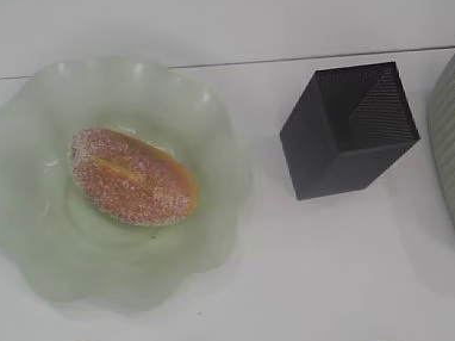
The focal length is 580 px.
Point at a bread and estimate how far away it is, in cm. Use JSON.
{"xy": [133, 181], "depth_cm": 46.1}
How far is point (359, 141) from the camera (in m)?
0.548
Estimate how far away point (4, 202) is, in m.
0.458
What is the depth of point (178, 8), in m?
0.588
